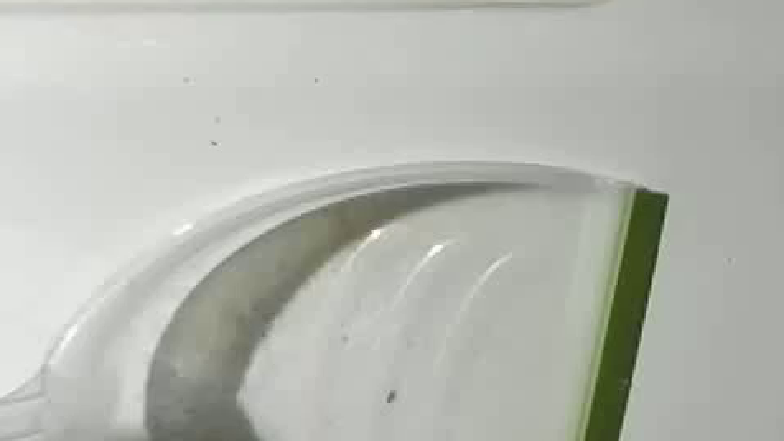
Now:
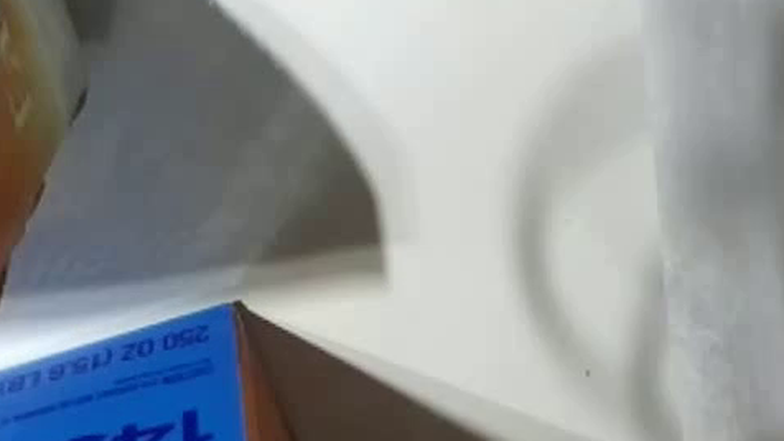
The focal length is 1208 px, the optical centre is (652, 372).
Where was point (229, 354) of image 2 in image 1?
out of view
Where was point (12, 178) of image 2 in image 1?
out of view
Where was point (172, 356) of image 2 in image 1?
out of view
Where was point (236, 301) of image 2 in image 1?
out of view
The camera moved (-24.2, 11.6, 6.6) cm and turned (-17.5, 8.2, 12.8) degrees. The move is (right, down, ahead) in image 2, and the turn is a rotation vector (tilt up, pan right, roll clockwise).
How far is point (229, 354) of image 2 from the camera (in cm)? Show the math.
Match in image 1: out of view, so can't triangulate
Depth by eye ≈ 35.3 cm
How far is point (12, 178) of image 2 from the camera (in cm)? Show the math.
Match in image 1: out of view, so can't triangulate
Depth by eye ≈ 24.3 cm
